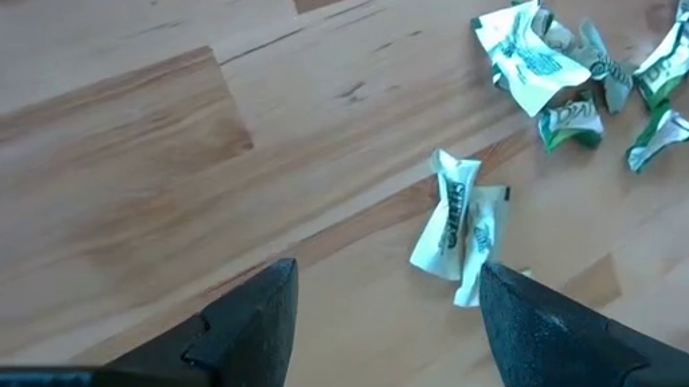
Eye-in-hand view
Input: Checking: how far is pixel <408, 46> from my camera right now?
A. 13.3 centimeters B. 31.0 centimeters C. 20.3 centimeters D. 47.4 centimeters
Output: C.
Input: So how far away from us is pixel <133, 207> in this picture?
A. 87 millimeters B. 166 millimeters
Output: B.
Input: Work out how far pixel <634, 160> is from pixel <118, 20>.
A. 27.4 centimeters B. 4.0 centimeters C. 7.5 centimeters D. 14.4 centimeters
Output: A.
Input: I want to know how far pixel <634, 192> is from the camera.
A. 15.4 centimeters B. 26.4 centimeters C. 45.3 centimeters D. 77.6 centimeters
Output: B.
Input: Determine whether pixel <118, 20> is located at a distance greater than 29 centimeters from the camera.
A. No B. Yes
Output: A.
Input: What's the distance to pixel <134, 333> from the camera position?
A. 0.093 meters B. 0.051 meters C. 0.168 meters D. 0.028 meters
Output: C.
